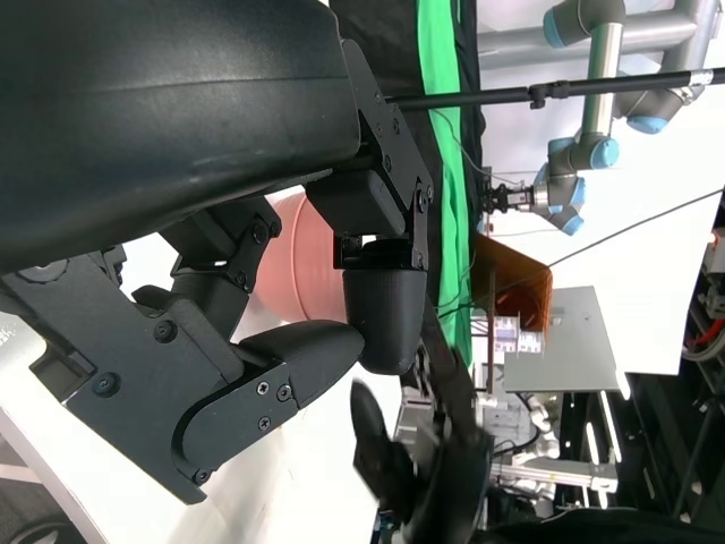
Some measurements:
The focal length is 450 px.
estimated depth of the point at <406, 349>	5.2 inches
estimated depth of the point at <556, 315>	64.5 inches
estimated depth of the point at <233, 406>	3.5 inches
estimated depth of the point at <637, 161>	69.0 inches
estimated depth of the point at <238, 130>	2.5 inches
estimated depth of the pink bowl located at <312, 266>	13.6 inches
